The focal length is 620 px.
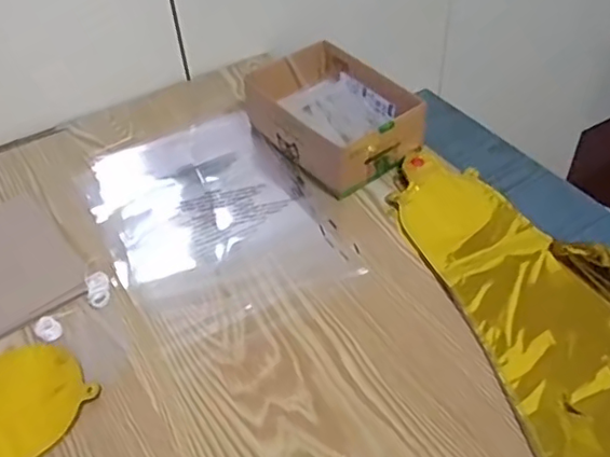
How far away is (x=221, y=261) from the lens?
623 millimetres

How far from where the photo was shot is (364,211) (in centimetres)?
66.2

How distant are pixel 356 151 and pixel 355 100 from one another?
0.425ft

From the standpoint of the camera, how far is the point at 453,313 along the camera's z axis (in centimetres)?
56.0

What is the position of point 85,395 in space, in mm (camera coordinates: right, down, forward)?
(-181, 138, 514)

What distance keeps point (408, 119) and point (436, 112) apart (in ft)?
0.515

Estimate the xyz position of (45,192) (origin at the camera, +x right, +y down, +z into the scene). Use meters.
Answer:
(-0.297, -0.042, 0.713)

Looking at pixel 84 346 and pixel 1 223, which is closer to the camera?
pixel 84 346

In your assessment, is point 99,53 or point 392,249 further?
point 99,53

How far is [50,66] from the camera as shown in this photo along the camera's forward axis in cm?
76.6

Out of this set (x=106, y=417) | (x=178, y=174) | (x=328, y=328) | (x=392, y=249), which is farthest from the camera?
(x=178, y=174)

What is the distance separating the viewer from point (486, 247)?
60.0 cm

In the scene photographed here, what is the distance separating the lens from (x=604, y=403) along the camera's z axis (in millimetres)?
492

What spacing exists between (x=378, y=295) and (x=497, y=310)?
4.21 inches

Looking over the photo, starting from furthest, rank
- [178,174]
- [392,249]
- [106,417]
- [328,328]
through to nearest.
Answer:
[178,174]
[392,249]
[328,328]
[106,417]

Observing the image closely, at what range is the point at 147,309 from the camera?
1.902ft

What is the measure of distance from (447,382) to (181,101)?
523 millimetres

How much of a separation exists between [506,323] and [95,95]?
1.928 ft

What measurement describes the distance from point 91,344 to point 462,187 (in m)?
0.407

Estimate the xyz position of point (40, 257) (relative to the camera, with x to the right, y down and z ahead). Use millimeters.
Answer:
(-275, 30, 647)

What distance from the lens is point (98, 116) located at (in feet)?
2.717

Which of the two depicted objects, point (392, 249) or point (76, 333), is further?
point (392, 249)

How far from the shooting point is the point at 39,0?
0.715 metres
